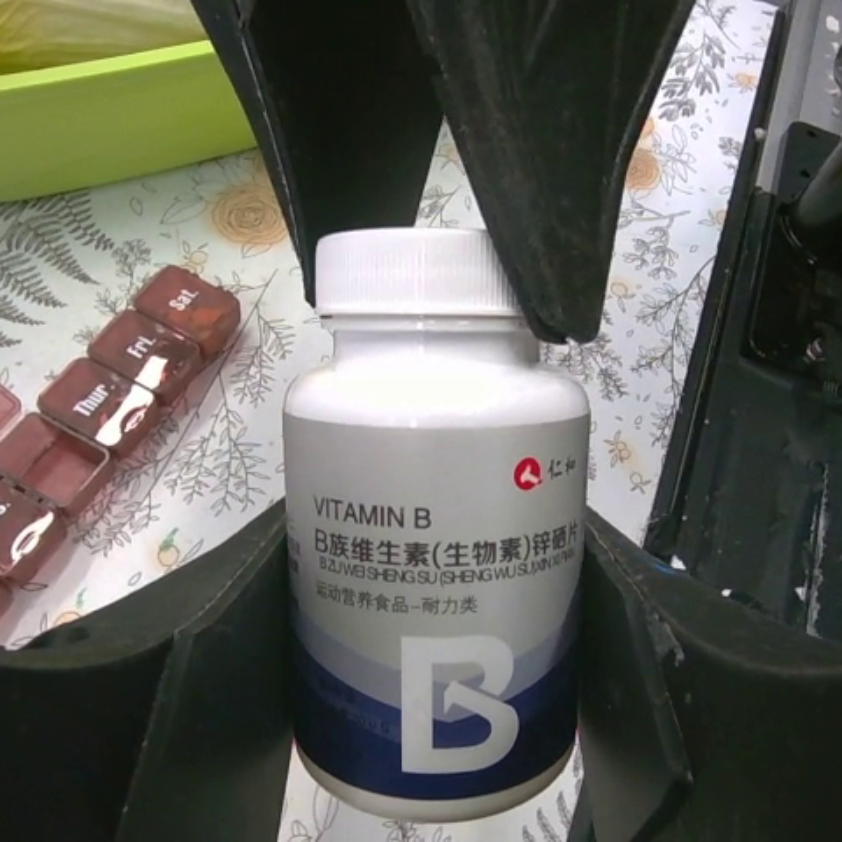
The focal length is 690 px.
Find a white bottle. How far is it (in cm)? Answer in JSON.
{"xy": [435, 446], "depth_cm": 9.2}
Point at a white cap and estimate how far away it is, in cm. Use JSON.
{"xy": [385, 271], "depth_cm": 9.6}
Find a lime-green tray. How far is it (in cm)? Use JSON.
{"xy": [23, 135], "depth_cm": 28.8}
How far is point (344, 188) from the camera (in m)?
0.120
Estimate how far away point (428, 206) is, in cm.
37.0
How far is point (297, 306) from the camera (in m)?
0.329
